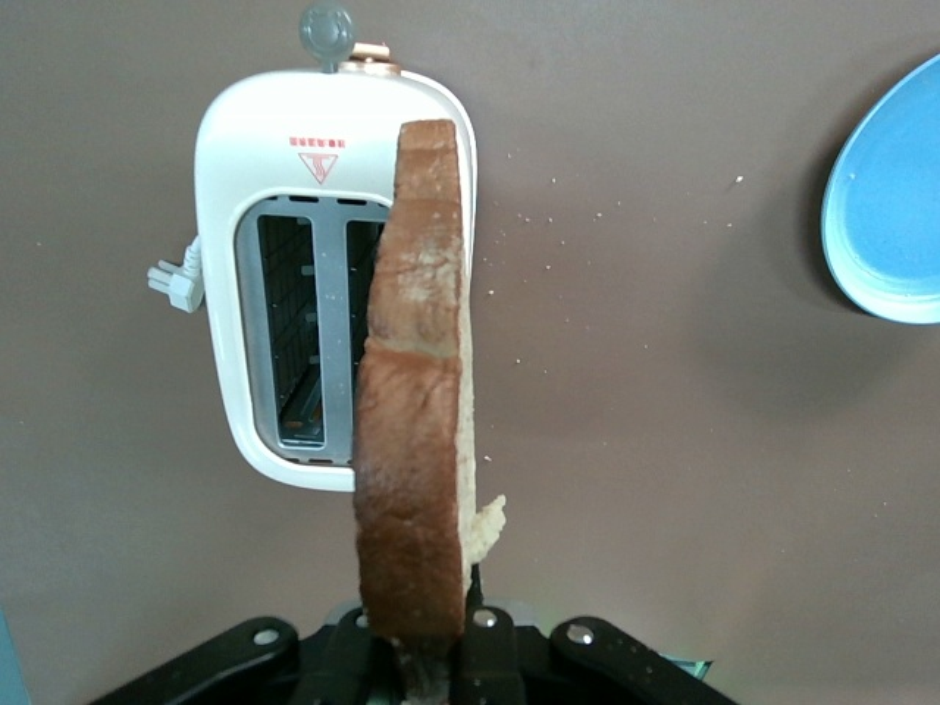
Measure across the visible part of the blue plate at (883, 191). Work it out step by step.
Real size ≈ 15.7 cm
Opposite edges: (880, 100), (880, 316)
Apparent size = 316 - 100 = 216 px
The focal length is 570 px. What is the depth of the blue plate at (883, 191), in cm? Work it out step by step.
Depth = focal length × real size / apparent size = 570 × 15.7 / 216 = 41.4 cm
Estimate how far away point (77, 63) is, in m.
0.373
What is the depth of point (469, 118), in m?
0.390
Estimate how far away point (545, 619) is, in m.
0.613
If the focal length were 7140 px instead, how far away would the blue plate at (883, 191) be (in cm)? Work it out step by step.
Depth = focal length × real size / apparent size = 7140 × 15.7 / 216 = 519.0 cm
